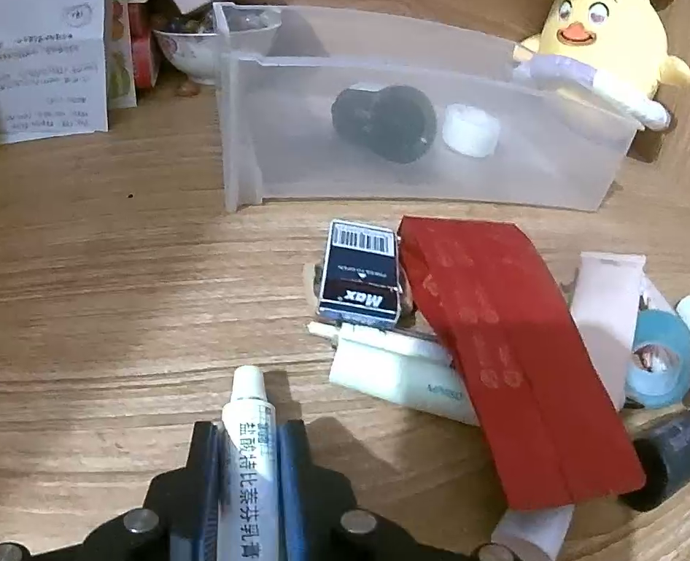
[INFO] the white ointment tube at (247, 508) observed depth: 8.7cm
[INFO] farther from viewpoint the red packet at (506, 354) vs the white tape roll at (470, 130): The white tape roll
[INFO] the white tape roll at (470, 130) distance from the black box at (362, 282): 11.3cm
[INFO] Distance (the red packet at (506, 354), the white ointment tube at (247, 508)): 9.0cm
